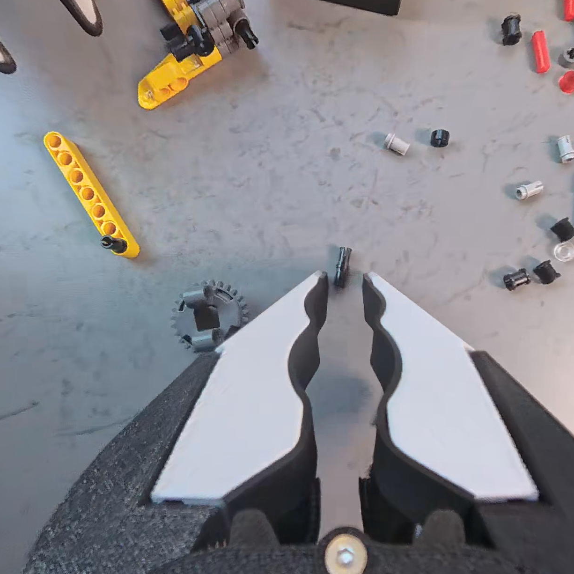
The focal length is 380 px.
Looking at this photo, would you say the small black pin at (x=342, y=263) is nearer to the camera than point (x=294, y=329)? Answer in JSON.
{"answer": false}
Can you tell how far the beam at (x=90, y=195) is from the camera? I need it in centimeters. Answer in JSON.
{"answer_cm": 17.2}
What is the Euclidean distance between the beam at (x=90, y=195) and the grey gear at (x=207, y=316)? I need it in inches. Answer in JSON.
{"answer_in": 2.8}
